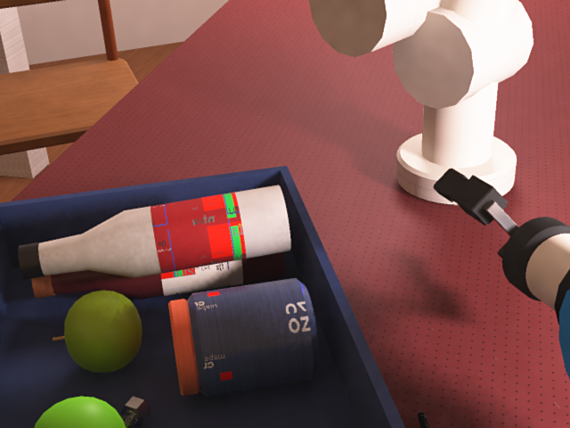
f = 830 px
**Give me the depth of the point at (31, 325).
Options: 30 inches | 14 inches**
30 inches

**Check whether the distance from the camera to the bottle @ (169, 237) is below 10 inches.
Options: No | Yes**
No

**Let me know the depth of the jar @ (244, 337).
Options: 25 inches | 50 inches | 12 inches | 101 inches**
25 inches

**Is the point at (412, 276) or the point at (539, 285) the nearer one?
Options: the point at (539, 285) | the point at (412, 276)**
the point at (539, 285)

